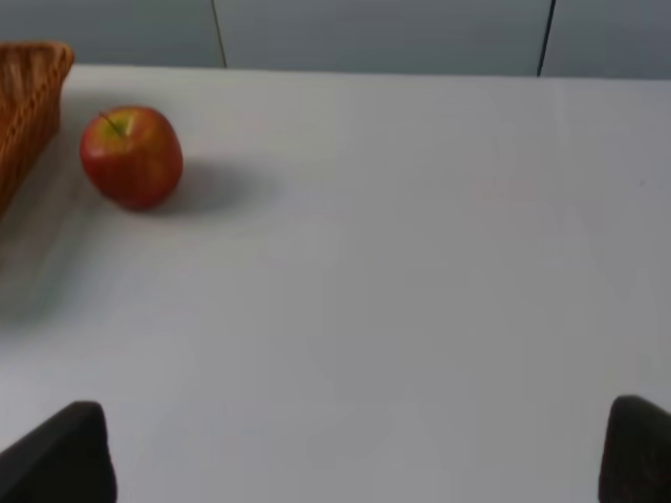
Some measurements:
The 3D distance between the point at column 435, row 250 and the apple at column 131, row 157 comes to 249 millimeters.
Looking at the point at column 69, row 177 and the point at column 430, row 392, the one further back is the point at column 69, row 177.
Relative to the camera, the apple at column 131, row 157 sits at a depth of 502 millimeters.
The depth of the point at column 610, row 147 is 573 millimeters.
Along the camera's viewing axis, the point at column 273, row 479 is 386 millimeters out.
